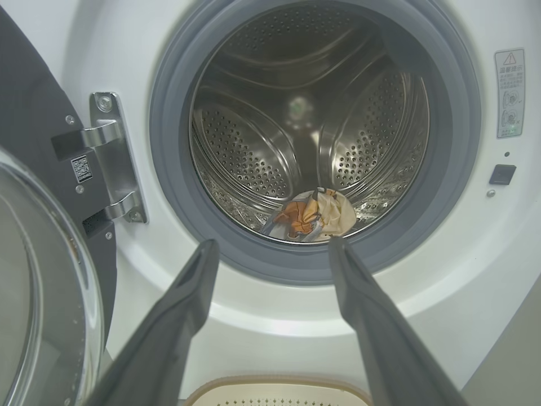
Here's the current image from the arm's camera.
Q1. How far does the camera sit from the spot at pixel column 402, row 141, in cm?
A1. 57.9 centimetres

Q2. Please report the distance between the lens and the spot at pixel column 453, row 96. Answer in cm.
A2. 23.9 centimetres

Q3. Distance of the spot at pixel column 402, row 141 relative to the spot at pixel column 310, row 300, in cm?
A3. 40.1 centimetres

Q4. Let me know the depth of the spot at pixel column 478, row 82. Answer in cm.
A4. 23.3 centimetres

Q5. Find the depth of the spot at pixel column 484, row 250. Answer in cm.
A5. 30.9 centimetres

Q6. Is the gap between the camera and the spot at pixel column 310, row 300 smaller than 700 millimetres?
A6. Yes

